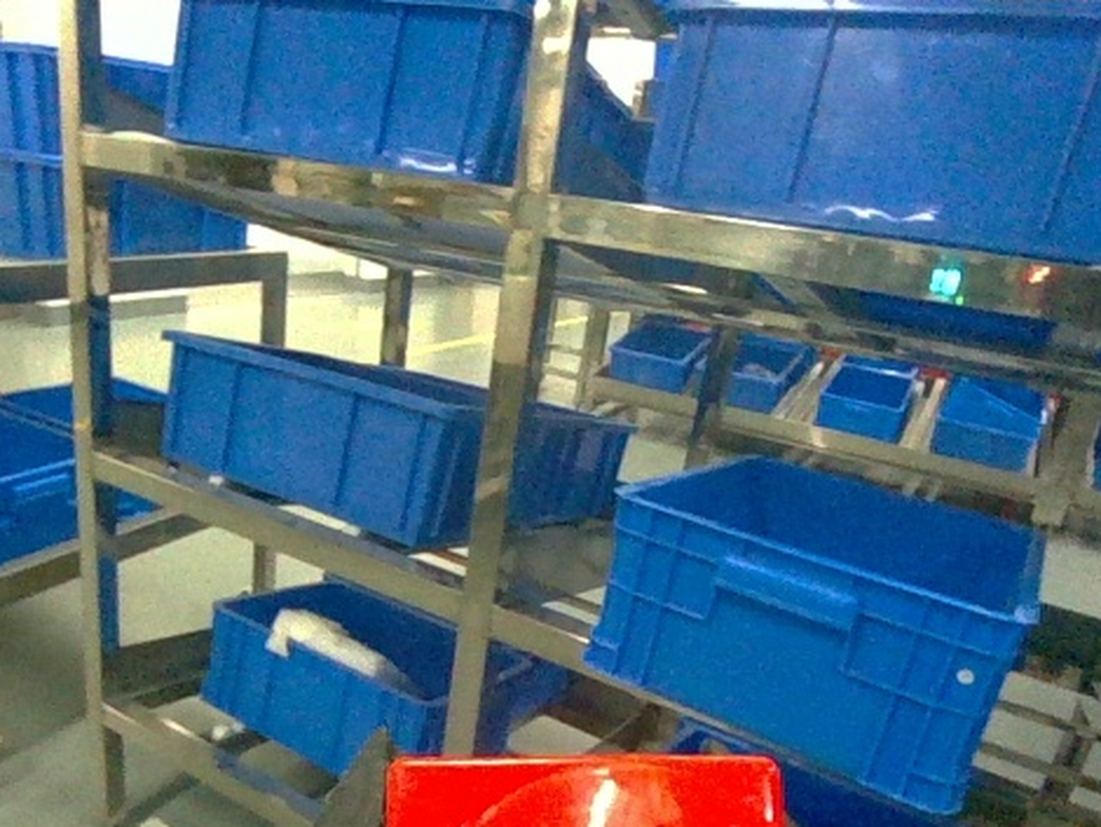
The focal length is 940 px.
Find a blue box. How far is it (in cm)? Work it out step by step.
Location: (844, 617)
Endpoints: (617, 522), (1003, 681)
Apparent size = √((1003 - 617)² + (681 - 522)²) = 417 px
Physical size ≈ 31.2 cm
Distance = focal length · physical size / apparent size = 940 · 31.2 / 417 = 70.3 cm
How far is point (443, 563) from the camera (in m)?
1.285
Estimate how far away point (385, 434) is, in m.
1.101
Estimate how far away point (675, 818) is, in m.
0.067
